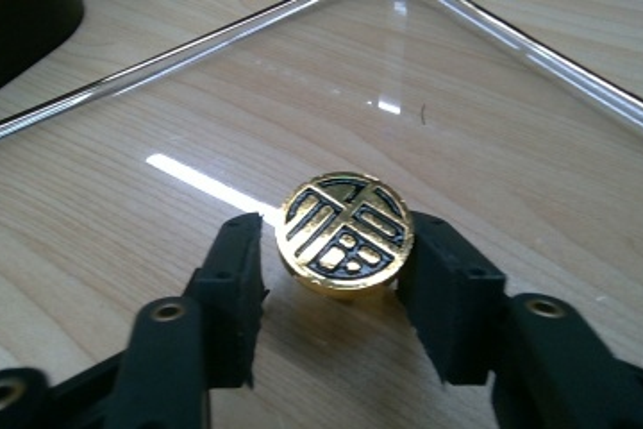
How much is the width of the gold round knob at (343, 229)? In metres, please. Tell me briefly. Approximately 0.030 metres.
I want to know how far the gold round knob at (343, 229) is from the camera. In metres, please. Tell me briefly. Depth: 0.089 metres.
